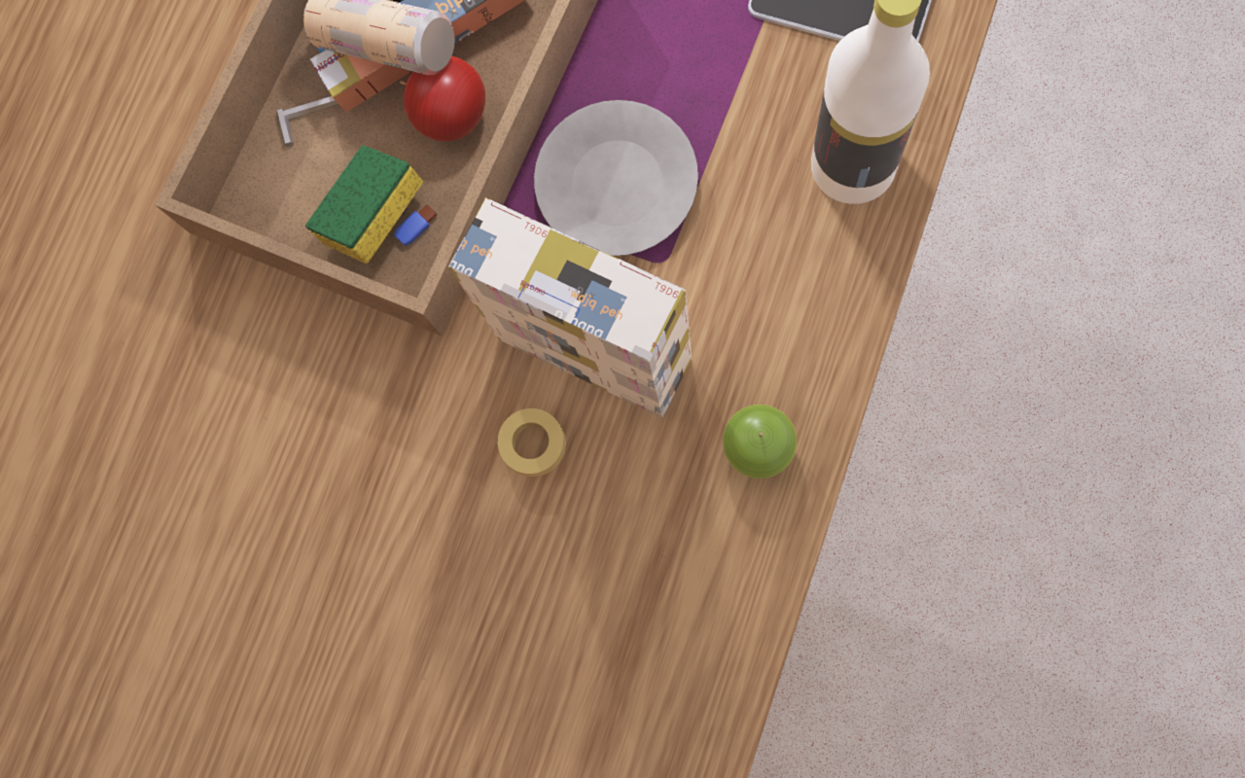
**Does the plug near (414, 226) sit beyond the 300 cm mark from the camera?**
no

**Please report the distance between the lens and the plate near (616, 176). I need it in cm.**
116.5 cm

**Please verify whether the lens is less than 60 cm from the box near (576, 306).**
no

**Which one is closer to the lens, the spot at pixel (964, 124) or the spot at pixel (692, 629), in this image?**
the spot at pixel (692, 629)

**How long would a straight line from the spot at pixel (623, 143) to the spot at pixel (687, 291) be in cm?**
15.0 cm

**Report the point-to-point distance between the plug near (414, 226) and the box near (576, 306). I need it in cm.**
29.9 cm

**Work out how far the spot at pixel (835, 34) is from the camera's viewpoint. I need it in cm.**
117.4 cm

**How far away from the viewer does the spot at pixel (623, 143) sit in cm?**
117.1 cm

